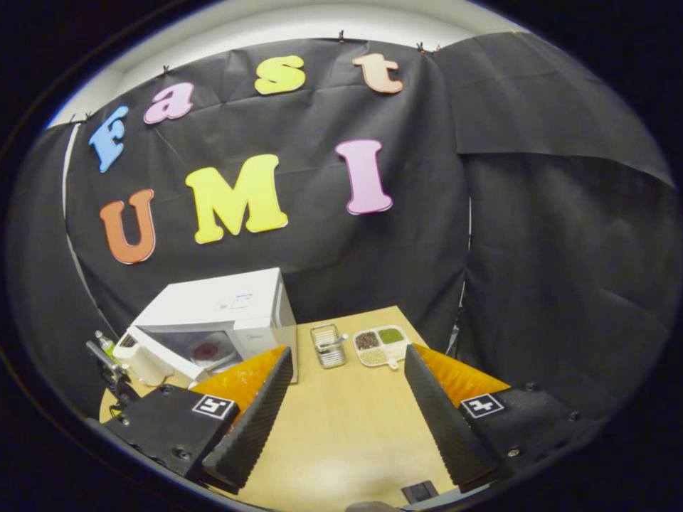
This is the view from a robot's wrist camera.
- sensor-to-point at column 275, row 221 distance: 788 mm.
- the point at column 268, row 147/the point at column 363, row 294 closer to camera: The point at column 268, row 147.
- estimated 3D distance, the point at column 298, row 144 to the point at column 363, row 294: 712 mm.
- the point at column 232, row 158 distance from the point at column 172, row 205: 294 mm.
- point-to-point distance the point at column 360, row 215–the point at column 268, row 147: 443 mm.
- range to the point at column 232, row 158: 677 mm.
- depth at the point at column 360, row 215: 813 mm.
- the point at column 172, row 205 depth: 636 mm.
